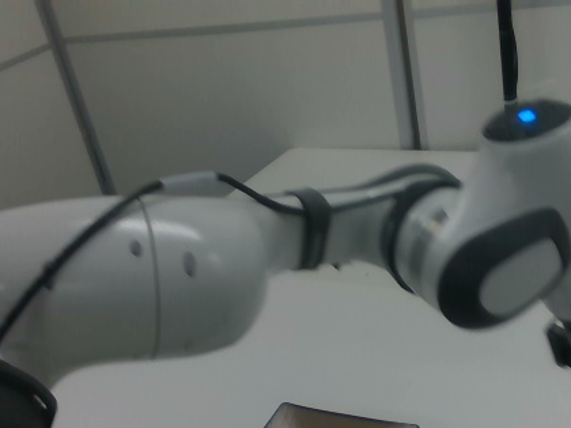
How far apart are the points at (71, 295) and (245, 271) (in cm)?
10.9
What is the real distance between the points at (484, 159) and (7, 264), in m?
0.340
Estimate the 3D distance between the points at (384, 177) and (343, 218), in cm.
6.3
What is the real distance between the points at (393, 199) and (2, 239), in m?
0.317
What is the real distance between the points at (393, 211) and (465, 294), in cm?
11.0
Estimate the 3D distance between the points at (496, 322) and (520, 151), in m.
0.130
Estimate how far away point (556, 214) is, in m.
0.615
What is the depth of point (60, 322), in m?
0.491
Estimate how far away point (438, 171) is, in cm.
71.3
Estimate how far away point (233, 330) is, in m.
0.543
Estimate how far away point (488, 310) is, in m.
0.617
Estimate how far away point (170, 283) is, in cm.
50.3
